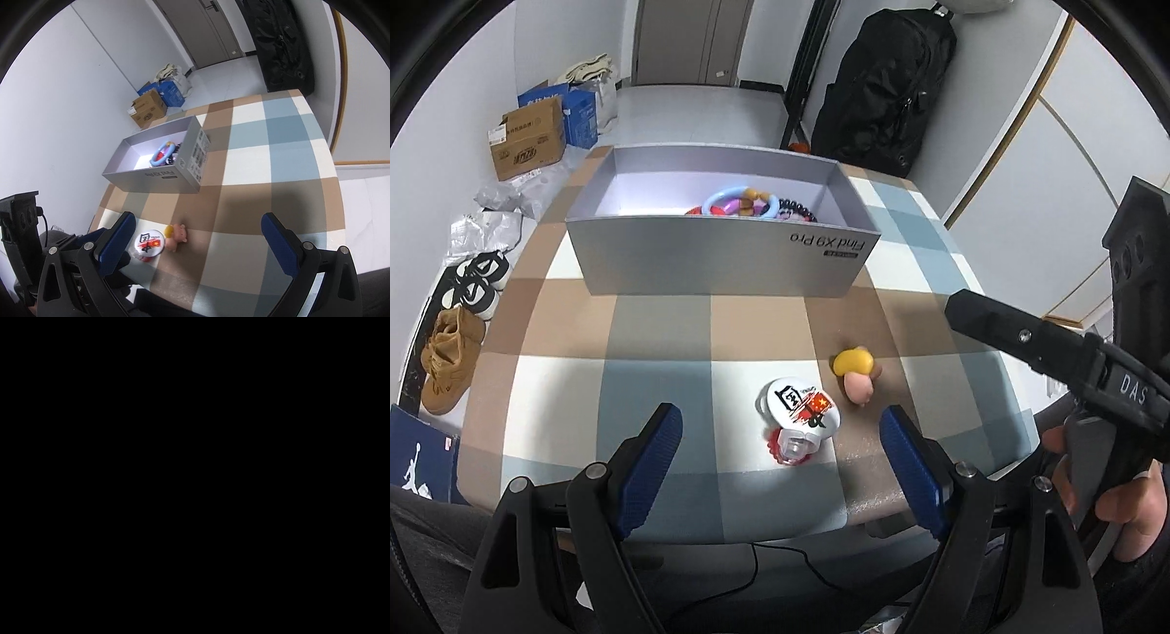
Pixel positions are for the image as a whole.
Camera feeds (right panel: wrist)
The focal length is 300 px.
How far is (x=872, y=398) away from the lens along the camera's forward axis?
0.176 m

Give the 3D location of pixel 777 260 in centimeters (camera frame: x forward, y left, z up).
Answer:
(17.4, 0.1, 4.3)

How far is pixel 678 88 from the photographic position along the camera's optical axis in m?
1.592

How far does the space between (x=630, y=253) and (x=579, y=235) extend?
33 mm

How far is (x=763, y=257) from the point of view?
0.171m

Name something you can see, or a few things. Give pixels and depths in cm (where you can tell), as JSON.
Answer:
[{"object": "light blue ring", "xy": [726, 201]}, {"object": "grey box", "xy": [721, 259], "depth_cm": 16.6}, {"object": "round white badge", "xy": [802, 408], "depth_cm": 14.9}, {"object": "checked table", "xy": [662, 341], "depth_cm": 16.6}]

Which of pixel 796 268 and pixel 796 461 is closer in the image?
pixel 796 461

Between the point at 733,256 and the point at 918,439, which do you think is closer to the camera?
the point at 918,439

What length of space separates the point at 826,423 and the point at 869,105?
1.722 feet

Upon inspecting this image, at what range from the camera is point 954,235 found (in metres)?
0.478

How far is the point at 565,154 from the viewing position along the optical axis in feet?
2.396

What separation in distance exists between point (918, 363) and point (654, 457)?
0.181 metres

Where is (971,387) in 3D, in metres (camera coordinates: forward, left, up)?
(0.198, -0.150, -0.042)

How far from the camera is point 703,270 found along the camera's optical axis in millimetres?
171

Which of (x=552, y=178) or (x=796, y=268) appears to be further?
(x=552, y=178)

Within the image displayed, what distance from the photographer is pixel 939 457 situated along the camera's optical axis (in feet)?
0.244

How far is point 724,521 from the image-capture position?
0.122 m

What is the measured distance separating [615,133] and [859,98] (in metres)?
1.281
